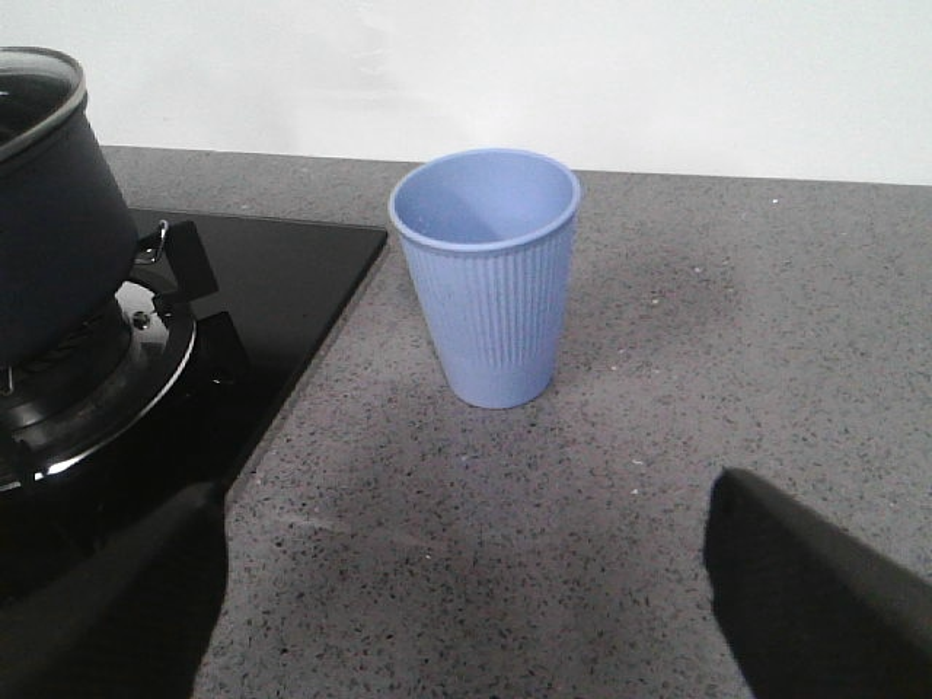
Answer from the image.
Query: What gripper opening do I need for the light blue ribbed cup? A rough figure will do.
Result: 69 mm.
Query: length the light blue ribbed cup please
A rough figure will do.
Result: 119 mm.
